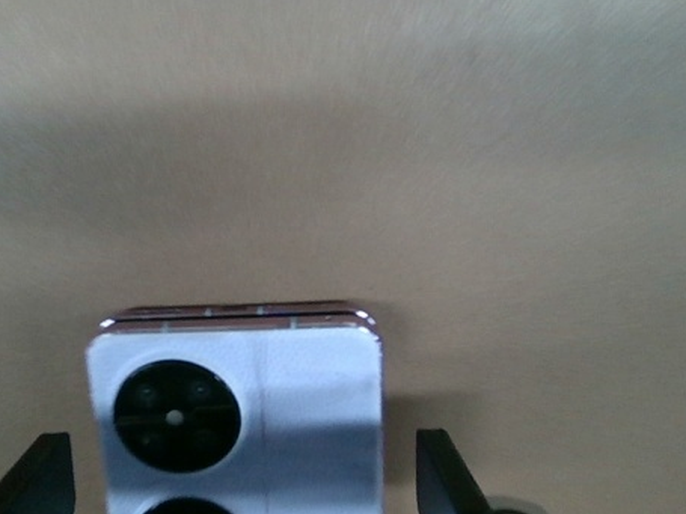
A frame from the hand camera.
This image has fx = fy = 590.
How far is the phone near (238, 413) from my fingertips (centimeters)? A rough figure will do. About 3 centimetres
